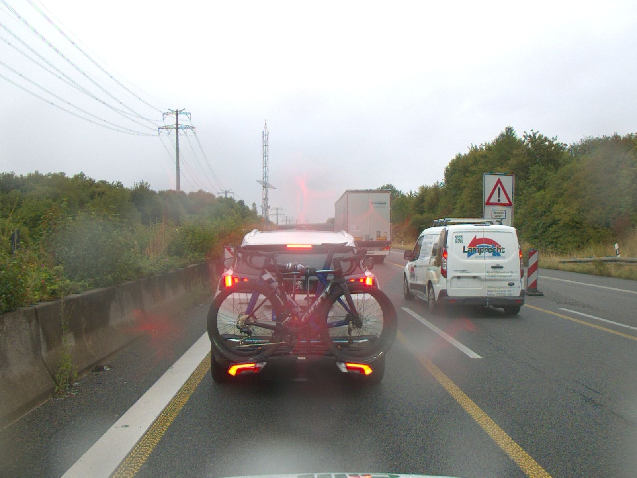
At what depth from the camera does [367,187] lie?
36.1 metres

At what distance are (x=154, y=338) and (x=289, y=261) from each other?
398 centimetres

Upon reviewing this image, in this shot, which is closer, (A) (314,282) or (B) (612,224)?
(A) (314,282)

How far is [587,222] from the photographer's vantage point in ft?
127

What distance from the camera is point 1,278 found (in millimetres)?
5422

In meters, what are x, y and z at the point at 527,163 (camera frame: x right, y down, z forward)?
(18.36, -6.27, 56.47)

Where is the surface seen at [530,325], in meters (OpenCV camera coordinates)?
(3.77, 1.46, 11.43)

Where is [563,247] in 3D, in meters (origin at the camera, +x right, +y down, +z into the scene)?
(15.43, 0.49, 40.54)

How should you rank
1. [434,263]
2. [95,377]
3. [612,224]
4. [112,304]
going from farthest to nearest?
1. [612,224]
2. [434,263]
3. [112,304]
4. [95,377]

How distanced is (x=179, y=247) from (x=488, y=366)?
10.7 m

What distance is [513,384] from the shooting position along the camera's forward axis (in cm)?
669

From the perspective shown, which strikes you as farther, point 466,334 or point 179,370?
point 466,334

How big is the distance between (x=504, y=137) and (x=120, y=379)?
65385 mm

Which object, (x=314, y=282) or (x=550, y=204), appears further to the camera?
(x=550, y=204)

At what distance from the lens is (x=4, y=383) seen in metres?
5.31

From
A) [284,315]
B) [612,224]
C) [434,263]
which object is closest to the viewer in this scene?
[284,315]

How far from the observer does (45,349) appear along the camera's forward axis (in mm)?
6235

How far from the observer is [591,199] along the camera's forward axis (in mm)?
39920

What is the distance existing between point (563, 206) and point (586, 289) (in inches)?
960

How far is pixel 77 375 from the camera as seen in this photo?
6533mm

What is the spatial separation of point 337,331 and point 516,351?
12.3 feet

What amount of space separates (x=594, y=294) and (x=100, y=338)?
14.3m

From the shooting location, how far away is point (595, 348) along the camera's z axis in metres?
8.96
